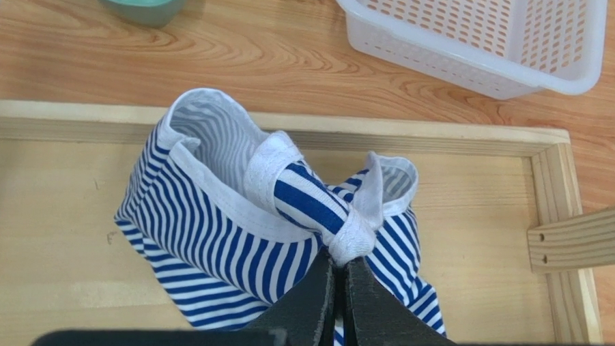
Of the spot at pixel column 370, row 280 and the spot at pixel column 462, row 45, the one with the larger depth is the spot at pixel column 462, row 45.
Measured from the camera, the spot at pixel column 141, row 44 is 446 mm away.
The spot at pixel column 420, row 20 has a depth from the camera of 500 mm.
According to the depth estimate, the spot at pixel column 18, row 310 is 361 mm from the camera.
